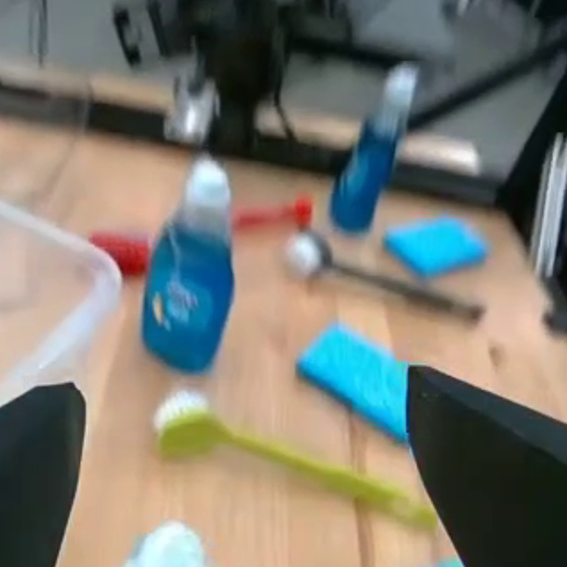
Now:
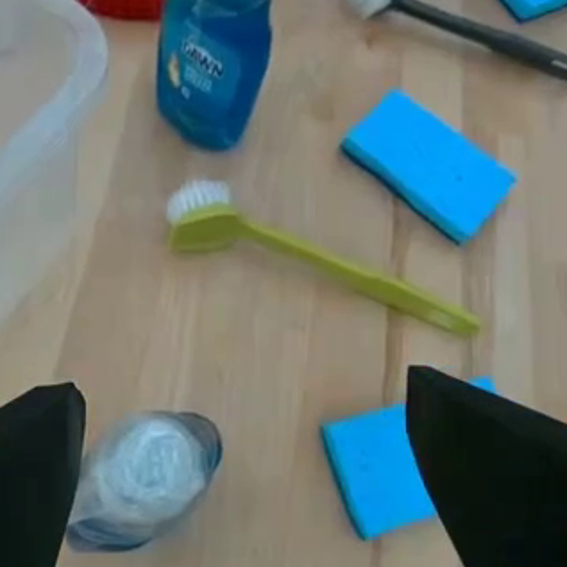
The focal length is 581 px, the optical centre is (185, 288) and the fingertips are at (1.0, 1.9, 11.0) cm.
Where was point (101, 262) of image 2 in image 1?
[95, 468]
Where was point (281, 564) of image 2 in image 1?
out of view
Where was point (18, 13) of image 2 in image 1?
[40, 259]
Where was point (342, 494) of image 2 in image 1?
out of view
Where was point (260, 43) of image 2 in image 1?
[226, 286]
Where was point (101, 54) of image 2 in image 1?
[113, 278]
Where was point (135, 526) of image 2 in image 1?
out of view
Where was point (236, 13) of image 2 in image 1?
[207, 261]
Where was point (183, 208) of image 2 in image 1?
[169, 416]
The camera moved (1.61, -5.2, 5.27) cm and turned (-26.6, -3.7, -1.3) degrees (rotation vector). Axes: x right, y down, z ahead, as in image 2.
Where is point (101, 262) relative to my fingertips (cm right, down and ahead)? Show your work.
In image 1: (95, 468)
Lens distortion: small
With the camera's turn undone = (95, 468) rotated by (26.6, 3.7, 1.3) degrees = (135, 190)
Disparity in y = 190 - 262 = -72 px
Pixels from centre = 190 - 288 = -98 px
Depth = (focal length * move down - pixels from centre * move ahead) / disparity = (581 * (-5.2) - (-98) * 5.27) / (-72) = (-3021.2 - (-516.46)) / (-72) = -2504.74 / (-72) = 34.8 cm
Right of the camera = (x - centre x) * depth / focal length = (101 - 185) * 34.8 / 581 = -5.0 cm
Down from the camera = (y - centre y) * depth / focal length = (262 - 288) * 34.8 / 581 = -1.6 cm
From the fingertips = (right, down, depth) - fingertips = (-5.0, -1.6, 34.8) - (1.0, 1.9, 11.0) = (-6.0, -3.5, 23.8) cm
Between the fingers? no
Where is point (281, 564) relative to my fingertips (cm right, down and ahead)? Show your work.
In image 1: out of view, so can't triangulate
Depth: about 29.6 cm
Right of the camera: about 5.0 cm
Down from the camera: about 14.2 cm
From the fingertips = (right, down, depth) - fingertips = (5.0, 14.2, 29.6) - (1.0, 1.9, 11.0) = (4.0, 12.3, 18.6) cm
Between the fingers? no
